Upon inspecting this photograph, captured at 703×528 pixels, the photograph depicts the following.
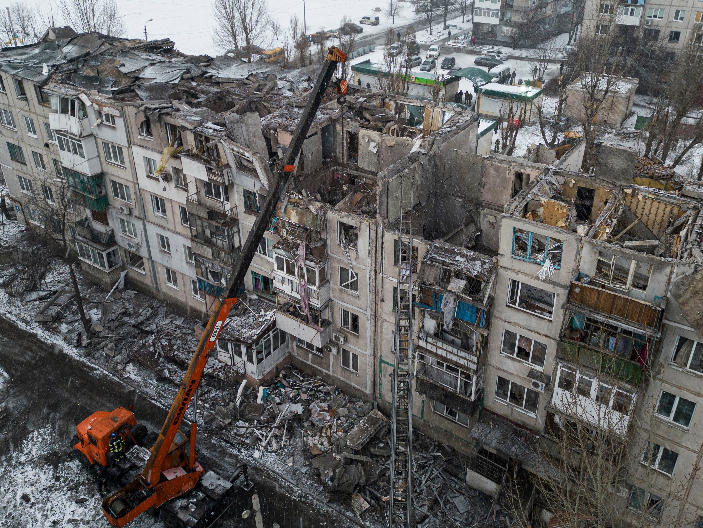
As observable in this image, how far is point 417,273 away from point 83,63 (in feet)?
99.9

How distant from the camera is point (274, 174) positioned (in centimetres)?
2858

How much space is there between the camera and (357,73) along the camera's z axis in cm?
7362

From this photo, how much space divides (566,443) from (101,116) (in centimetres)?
3252

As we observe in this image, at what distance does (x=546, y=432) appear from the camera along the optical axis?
25660 mm

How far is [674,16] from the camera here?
76.4 metres

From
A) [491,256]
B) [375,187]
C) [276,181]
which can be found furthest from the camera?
[375,187]

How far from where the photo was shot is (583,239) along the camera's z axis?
21.4m

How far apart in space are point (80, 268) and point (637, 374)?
39.9 meters

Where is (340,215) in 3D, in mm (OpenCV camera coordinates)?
(-547, -2408, 27737)

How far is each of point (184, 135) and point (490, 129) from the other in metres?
28.3

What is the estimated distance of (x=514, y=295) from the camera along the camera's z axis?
24449mm

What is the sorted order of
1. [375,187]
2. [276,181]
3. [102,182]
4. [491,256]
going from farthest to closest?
[102,182] > [375,187] > [491,256] > [276,181]

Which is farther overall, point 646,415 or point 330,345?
point 330,345

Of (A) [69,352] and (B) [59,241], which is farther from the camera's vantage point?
(B) [59,241]

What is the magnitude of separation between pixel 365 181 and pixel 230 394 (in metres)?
14.7

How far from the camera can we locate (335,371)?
33006mm

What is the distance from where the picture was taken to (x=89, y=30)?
2782 inches

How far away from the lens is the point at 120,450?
2698 centimetres

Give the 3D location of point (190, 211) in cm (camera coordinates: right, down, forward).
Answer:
(-953, -311, 3342)

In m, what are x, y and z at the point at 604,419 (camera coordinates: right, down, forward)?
(9.09, 5.56, 20.17)

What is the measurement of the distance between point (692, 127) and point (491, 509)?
5028 cm
